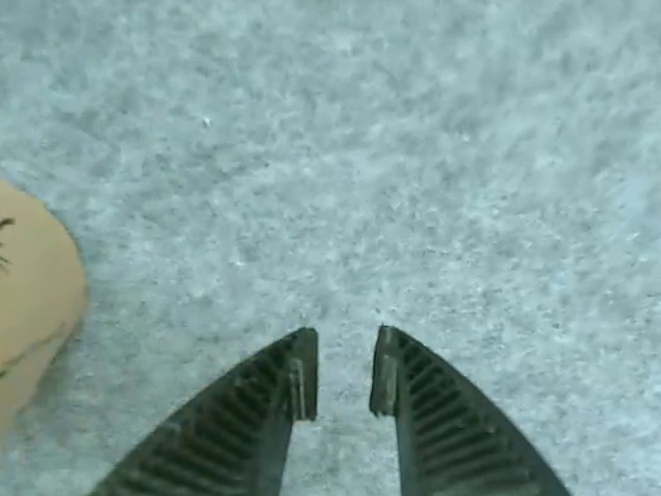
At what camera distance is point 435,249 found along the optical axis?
16.5cm

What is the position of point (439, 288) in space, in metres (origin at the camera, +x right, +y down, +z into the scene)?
(0.032, 0.012, 0.169)

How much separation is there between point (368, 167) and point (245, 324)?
6.1 centimetres

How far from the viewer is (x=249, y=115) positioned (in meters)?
0.154

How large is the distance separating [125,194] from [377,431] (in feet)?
0.349

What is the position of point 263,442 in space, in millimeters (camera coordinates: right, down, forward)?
(-11, 33, 97)

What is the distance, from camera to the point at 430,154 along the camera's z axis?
15.6cm

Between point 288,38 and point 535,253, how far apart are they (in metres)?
0.091

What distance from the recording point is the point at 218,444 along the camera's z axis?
95mm

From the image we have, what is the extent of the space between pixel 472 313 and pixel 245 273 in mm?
69

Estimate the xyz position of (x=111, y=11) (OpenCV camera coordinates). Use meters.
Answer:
(-0.056, -0.060, 0.147)

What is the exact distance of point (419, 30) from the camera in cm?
14.5

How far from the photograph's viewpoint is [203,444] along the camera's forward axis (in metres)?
0.094

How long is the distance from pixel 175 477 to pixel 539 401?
0.427 ft

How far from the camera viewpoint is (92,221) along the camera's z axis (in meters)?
0.166

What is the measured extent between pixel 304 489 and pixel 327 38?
143 millimetres

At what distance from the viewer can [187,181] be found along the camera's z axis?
16.1 cm

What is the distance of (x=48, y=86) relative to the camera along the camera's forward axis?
0.504 feet
